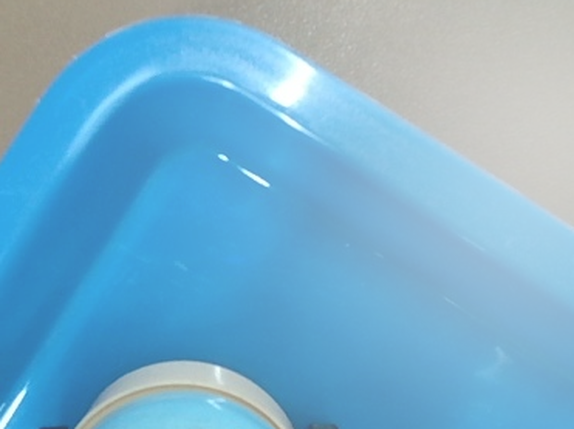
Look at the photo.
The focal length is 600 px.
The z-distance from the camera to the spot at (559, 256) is 13.2 centimetres.
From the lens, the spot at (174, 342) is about 15.5 centimetres away.
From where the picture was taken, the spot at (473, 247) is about 13.2 centimetres away.
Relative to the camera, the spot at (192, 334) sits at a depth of 15.6 centimetres.
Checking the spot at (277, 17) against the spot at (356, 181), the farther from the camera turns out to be the spot at (277, 17).
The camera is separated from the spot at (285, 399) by 15.7 centimetres.
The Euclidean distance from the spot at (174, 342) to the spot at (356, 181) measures 6.4 centimetres.
